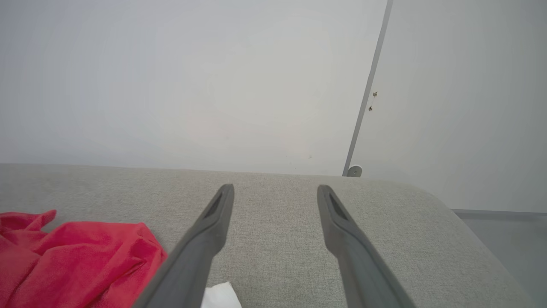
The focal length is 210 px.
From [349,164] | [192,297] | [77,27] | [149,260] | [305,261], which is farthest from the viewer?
[349,164]

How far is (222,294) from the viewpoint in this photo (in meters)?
0.19

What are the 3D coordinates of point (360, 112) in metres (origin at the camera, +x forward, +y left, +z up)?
(0.521, -0.214, 0.104)

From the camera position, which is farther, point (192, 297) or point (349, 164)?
point (349, 164)

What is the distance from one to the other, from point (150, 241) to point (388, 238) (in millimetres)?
292

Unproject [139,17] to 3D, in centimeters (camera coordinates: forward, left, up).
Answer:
(41.5, 26.8, 27.6)

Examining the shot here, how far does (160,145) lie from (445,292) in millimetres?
610

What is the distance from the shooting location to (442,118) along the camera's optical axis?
574mm

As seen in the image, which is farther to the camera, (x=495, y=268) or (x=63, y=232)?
(x=495, y=268)

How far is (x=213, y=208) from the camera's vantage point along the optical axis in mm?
93

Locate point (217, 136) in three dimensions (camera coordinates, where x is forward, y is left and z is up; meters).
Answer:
(0.540, 0.142, 0.046)

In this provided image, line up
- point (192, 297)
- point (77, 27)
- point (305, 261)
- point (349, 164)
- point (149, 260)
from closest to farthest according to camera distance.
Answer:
point (192, 297) < point (149, 260) < point (305, 261) < point (77, 27) < point (349, 164)

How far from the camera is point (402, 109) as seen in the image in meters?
0.57

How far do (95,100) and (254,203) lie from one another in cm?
47.7

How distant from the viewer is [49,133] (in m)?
0.54

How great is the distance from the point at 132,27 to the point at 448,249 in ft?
2.19

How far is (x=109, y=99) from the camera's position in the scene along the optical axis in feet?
1.62

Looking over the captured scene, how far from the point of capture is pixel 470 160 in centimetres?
63.4

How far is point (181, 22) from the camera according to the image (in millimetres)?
419

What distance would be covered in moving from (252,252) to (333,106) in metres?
0.38

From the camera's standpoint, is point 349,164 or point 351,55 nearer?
point 351,55

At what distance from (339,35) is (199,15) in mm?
284

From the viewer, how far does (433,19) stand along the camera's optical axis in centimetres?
45.9
